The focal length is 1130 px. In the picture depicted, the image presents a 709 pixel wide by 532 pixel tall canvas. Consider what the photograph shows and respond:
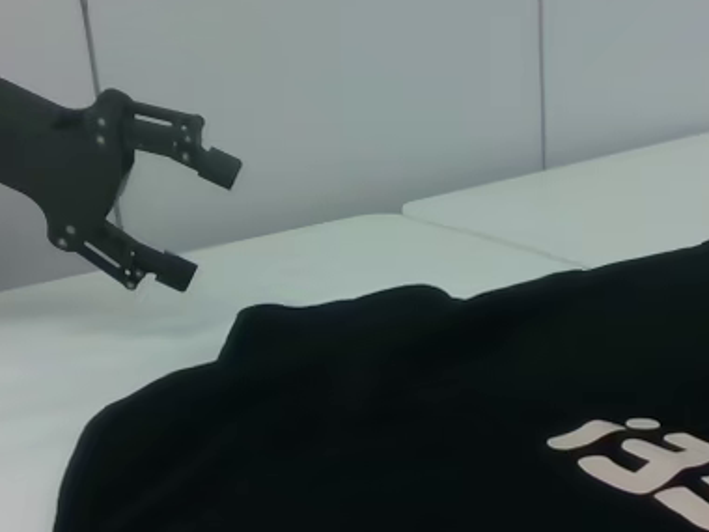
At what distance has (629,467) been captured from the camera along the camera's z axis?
449 millimetres

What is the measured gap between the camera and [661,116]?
1100 mm

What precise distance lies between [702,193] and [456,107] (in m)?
0.23

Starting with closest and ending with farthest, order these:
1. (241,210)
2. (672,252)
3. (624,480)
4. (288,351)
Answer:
(624,480), (288,351), (672,252), (241,210)

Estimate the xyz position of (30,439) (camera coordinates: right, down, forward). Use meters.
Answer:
(-0.154, 0.083, 0.538)

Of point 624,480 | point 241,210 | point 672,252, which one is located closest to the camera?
point 624,480

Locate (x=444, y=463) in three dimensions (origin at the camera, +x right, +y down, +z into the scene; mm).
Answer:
(37, 82, 465)

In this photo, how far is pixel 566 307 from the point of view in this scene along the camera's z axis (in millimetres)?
638

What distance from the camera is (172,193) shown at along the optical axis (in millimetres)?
910

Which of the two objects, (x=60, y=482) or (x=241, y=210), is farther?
(x=241, y=210)

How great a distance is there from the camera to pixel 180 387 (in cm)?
55.4

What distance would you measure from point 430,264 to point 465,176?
0.27 m

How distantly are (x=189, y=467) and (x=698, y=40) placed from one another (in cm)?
79.9

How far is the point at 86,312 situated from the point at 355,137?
1.070 feet

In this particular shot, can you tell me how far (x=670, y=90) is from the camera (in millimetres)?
1098

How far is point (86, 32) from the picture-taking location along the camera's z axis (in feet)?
2.80

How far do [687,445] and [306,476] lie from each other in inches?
6.17

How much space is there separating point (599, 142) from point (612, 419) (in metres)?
0.62

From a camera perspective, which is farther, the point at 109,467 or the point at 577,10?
the point at 577,10

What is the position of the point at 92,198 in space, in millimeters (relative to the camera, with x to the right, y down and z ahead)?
(-141, -36, 610)

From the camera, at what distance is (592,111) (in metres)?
1.06

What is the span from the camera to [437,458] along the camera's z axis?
0.47 metres

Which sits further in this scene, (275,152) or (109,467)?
(275,152)
